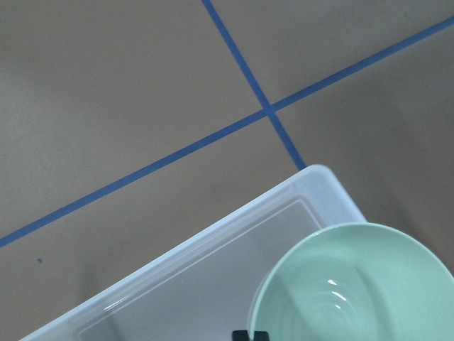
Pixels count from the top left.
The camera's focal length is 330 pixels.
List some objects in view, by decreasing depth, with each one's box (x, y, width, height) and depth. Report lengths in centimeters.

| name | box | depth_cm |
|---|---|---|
| clear plastic container | [22, 165, 343, 176] | 35.5 |
| light green cup | [249, 223, 205, 118] | 22.7 |

